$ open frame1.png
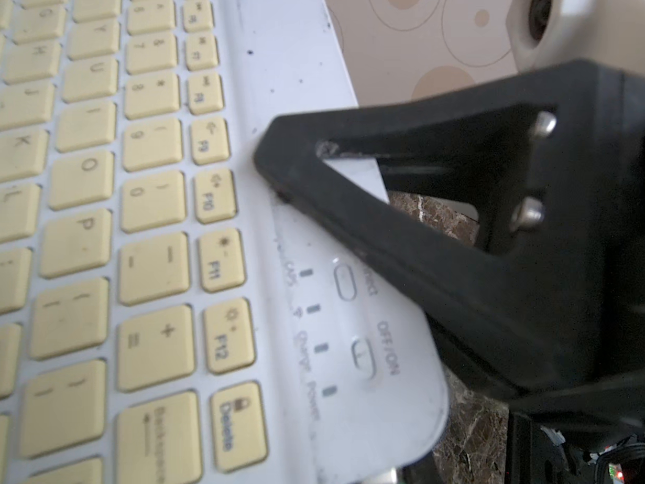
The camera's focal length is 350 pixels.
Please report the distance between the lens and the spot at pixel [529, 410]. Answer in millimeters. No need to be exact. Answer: 76 millimeters
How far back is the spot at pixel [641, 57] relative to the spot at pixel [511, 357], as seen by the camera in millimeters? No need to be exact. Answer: 28 millimeters
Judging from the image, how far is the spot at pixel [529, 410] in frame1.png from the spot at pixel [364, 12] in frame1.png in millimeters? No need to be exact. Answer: 540 millimeters
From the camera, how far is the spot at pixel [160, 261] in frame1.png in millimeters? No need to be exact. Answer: 86 millimeters
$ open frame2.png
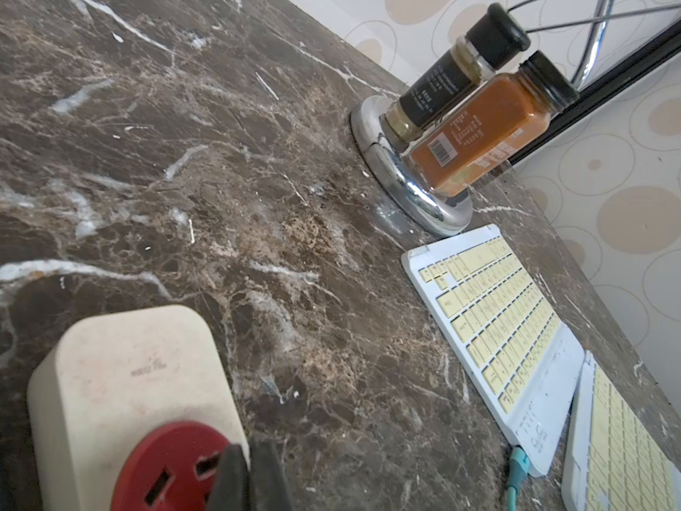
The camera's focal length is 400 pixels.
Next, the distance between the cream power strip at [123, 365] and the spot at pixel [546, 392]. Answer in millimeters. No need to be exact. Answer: 333 millimeters
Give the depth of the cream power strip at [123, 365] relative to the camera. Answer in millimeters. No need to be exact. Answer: 92 millimeters
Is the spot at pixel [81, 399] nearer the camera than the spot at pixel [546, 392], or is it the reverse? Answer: the spot at pixel [81, 399]
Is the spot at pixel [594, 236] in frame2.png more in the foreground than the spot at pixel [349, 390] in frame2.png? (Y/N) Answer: N
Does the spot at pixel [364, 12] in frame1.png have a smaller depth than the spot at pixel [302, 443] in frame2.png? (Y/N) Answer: N
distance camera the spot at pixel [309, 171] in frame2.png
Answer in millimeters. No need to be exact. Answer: 276 millimeters
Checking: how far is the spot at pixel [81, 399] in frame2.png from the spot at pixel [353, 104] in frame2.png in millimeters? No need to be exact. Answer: 373 millimeters
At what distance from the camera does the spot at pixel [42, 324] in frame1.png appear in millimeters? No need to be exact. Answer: 85 millimeters
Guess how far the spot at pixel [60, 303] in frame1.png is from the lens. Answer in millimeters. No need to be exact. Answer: 86 millimeters
